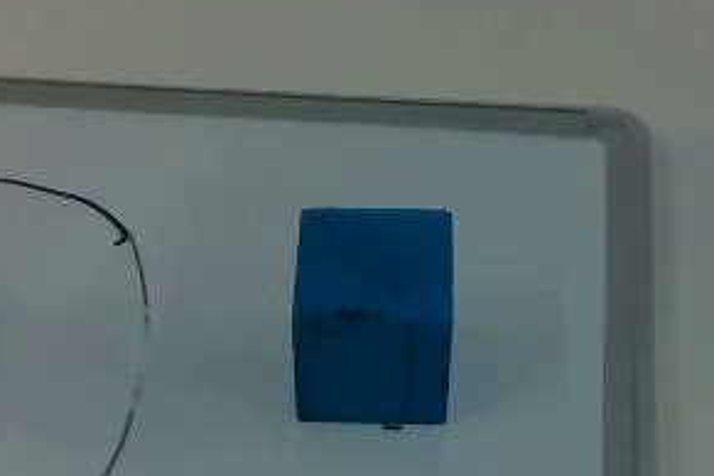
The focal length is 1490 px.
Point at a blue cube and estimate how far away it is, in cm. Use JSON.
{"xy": [371, 288], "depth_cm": 45.9}
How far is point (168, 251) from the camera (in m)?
0.548
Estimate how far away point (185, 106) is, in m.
0.603
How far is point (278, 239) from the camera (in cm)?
55.2
